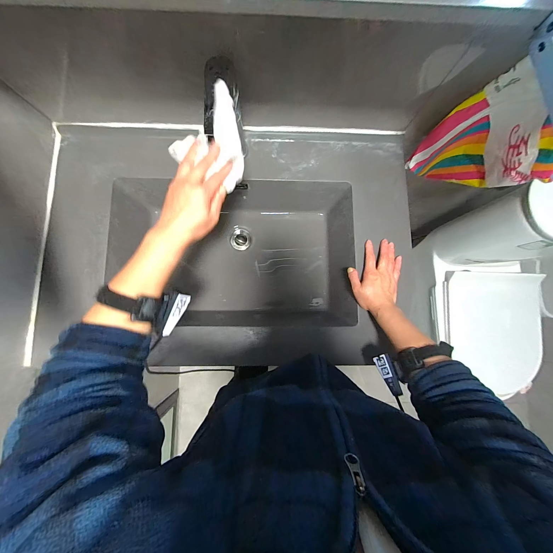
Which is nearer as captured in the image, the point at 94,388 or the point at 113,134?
the point at 94,388

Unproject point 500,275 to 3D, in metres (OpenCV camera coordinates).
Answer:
(0.870, -0.002, 0.918)

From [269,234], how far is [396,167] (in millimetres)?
340

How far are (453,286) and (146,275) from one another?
1357 millimetres

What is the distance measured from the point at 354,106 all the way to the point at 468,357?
1471 mm

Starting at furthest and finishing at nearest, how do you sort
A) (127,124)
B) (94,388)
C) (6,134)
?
(127,124) > (6,134) > (94,388)

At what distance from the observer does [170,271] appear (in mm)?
320

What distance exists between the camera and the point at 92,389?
220mm

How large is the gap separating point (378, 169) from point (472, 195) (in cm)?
53.9

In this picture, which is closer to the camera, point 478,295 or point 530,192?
point 530,192

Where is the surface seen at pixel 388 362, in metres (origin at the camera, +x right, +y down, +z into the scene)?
(0.193, 0.147, 0.405)

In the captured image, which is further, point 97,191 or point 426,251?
point 426,251

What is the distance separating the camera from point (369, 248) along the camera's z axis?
19.90 inches

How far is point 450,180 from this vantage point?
58.7 cm

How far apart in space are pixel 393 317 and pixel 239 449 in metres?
0.35

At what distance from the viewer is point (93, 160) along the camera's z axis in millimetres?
519

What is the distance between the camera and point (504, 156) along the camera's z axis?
17.80 inches

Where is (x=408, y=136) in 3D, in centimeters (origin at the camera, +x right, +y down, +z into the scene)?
(30.7, -32.5, 54.9)

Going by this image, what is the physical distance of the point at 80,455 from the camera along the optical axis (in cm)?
15.7

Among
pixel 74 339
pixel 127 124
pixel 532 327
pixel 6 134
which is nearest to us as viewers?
pixel 74 339

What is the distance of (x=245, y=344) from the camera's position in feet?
1.61

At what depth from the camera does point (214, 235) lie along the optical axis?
62.2 cm

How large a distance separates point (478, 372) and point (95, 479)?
176.9cm
